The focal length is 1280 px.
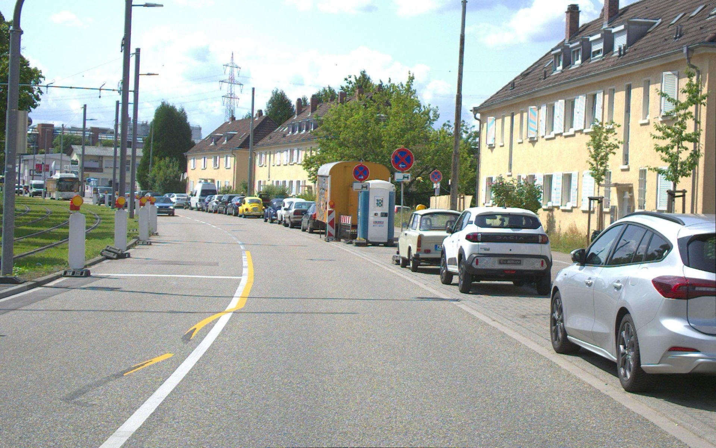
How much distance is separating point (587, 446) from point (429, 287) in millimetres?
14767

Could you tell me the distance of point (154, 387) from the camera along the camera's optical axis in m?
10.4

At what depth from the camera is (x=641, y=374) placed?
10.4m

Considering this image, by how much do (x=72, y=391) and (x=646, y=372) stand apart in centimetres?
460

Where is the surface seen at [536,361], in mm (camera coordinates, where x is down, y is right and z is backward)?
(1372, 1762, -12446)

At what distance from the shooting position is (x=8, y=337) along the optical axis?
45.1 feet

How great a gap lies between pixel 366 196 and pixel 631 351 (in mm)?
38607

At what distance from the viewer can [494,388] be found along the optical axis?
1075cm

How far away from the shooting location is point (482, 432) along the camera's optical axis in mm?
8611

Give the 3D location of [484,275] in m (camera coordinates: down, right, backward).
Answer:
(0.96, 2.20, -21.89)

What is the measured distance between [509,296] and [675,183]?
2003cm

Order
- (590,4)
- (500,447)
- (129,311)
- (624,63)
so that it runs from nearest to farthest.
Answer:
(500,447)
(129,311)
(624,63)
(590,4)

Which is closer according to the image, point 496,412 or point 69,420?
point 69,420

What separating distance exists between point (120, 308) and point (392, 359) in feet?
19.8

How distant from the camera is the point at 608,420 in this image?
30.1 feet

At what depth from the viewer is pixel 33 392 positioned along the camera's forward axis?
395 inches

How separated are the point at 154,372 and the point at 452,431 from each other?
361 cm

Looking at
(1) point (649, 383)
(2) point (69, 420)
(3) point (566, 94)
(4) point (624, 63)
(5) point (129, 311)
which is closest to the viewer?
(2) point (69, 420)

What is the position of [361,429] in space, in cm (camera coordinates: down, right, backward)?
(142, 4, -869)

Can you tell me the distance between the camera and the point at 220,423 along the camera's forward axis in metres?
8.82

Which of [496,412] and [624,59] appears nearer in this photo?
[496,412]

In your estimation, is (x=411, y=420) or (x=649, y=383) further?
(x=649, y=383)

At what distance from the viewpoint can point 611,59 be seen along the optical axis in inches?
1917
